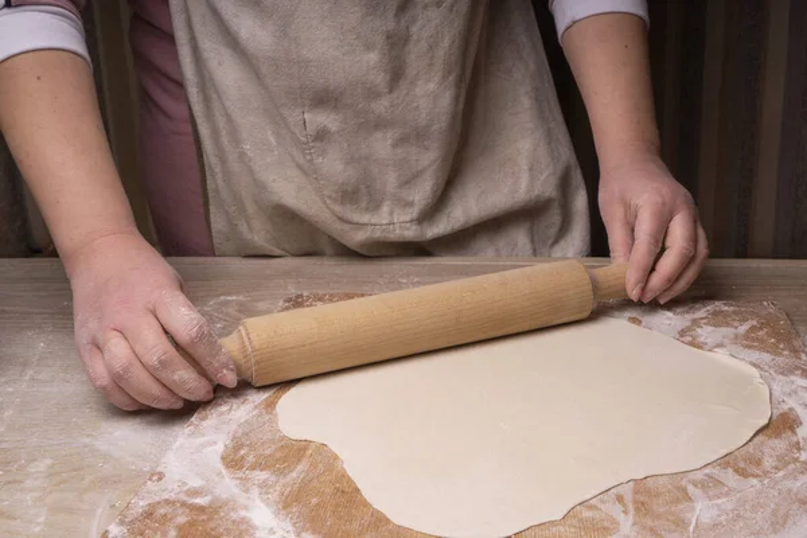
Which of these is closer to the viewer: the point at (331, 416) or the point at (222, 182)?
the point at (331, 416)
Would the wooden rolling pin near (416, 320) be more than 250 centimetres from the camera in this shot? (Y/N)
N
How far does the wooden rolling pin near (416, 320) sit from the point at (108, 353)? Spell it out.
twenty-seven centimetres
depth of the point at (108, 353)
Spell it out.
one hundred one centimetres
